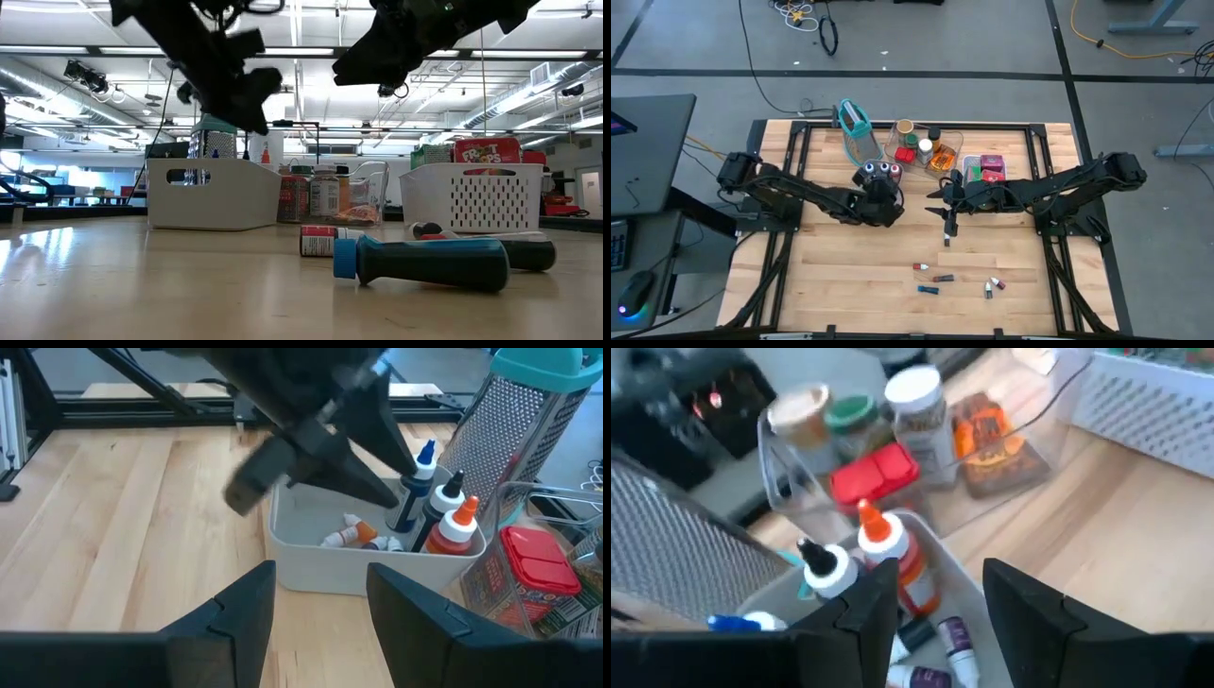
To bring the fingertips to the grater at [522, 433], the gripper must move 216 millimeters right, 30 millimeters up and 223 millimeters forward.
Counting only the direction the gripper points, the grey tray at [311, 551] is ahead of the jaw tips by 137 millimeters.
